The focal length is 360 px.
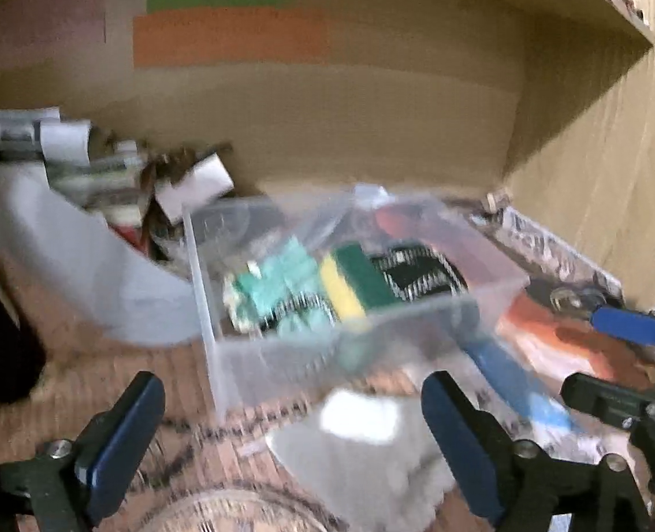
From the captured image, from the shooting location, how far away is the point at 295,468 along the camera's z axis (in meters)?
0.174

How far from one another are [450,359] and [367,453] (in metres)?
0.136

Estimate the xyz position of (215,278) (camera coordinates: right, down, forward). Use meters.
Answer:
(-0.104, 0.011, 0.320)

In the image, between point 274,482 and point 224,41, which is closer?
point 274,482

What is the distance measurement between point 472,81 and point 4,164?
534 millimetres

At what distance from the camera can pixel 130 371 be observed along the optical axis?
0.227 meters

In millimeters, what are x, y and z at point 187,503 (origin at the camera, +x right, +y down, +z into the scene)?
(-76, 135, 157)

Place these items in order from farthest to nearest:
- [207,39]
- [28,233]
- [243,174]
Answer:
[243,174], [207,39], [28,233]

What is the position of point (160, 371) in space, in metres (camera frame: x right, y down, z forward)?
(-0.122, 0.078, 0.234)

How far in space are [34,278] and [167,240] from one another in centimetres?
14.6

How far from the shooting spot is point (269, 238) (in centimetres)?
34.7

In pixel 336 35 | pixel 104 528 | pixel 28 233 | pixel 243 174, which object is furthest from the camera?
pixel 243 174

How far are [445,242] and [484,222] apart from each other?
21.9 cm

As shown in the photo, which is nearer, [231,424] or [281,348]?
[281,348]

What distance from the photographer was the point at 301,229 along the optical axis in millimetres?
353

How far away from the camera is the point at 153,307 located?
27.8 cm

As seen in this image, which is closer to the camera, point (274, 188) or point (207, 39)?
point (207, 39)

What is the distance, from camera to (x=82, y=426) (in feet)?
0.593

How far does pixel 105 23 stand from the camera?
24.2 cm

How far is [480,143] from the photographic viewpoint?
18.85 inches

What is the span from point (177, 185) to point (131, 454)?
27.2 cm

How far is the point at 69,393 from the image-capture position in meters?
0.198

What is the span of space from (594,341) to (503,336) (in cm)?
11.7
